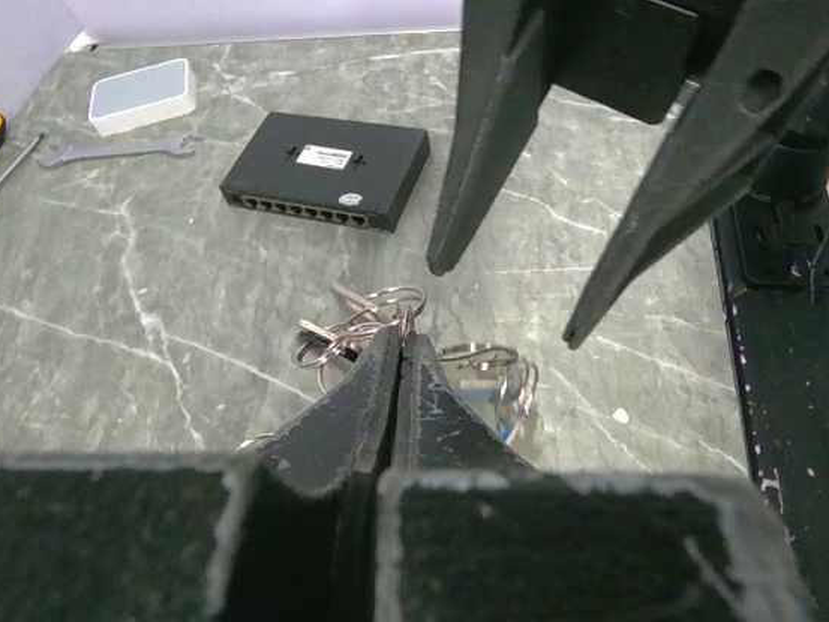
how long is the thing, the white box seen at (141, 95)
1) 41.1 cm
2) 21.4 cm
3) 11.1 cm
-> 3)
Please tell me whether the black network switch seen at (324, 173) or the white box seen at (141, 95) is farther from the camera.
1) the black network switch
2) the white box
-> 2)
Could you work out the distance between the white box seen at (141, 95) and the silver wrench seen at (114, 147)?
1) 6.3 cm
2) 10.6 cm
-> 1)
